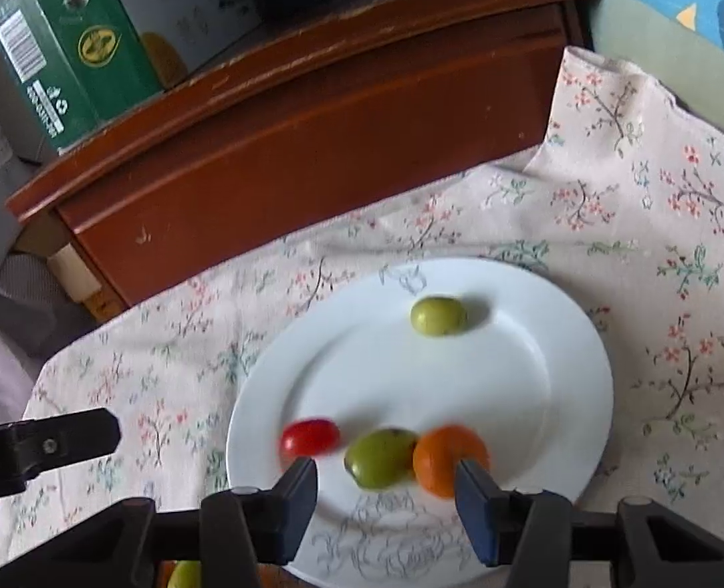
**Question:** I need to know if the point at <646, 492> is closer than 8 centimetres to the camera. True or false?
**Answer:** false

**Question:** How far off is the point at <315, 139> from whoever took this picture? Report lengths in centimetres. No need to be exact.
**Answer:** 36 centimetres

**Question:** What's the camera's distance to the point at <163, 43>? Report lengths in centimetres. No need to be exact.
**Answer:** 31 centimetres

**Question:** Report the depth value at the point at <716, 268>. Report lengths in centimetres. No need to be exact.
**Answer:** 23 centimetres

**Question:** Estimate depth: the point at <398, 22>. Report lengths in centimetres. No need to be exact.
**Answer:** 29 centimetres

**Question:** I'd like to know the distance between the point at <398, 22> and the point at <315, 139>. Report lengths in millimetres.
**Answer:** 107 millimetres

